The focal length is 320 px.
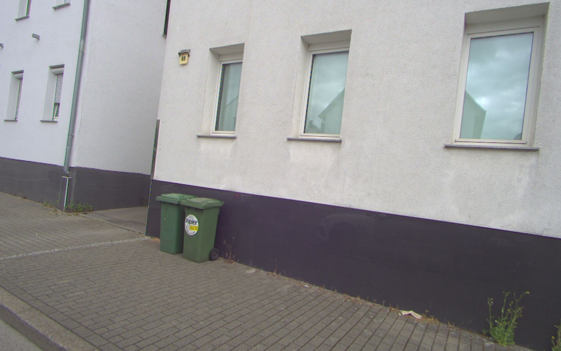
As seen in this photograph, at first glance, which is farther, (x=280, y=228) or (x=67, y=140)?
(x=67, y=140)

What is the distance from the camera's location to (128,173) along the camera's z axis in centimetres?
901

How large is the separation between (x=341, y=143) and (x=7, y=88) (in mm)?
10846

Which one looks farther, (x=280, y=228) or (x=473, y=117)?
(x=280, y=228)

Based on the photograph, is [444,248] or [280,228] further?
[280,228]

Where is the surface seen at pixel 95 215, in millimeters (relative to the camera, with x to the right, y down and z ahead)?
(-4486, 931, 7823)

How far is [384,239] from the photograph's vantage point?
396cm

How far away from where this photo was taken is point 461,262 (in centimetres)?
353

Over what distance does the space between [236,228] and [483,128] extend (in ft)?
11.9

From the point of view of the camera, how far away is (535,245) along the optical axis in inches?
127

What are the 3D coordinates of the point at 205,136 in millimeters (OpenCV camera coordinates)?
(-1329, -666, 5762)

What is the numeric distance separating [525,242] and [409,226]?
44.0 inches

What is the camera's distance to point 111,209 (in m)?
8.61

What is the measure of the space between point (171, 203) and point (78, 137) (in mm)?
4394

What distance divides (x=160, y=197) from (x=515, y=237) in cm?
541

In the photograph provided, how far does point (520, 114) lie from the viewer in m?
3.66

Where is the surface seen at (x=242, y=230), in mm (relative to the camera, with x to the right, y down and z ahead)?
(-605, 824, 5058)

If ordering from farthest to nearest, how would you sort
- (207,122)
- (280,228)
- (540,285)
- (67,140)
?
(67,140) > (207,122) > (280,228) > (540,285)

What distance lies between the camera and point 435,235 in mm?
3682

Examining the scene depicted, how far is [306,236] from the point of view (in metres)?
4.47

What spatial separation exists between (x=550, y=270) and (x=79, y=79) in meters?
9.39

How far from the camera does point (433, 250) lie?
3.67 meters

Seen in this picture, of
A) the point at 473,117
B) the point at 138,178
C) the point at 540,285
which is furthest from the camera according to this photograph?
the point at 138,178
